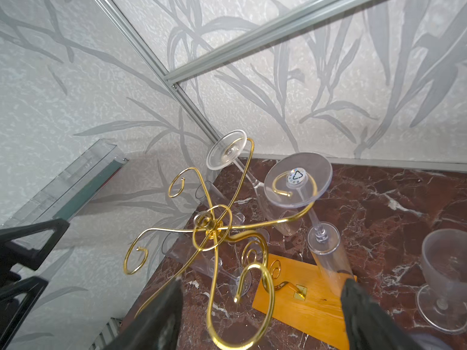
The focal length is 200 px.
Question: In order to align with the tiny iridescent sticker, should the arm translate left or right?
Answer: I'm going with right.

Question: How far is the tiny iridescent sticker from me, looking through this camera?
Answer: Approximately 20.9 cm.

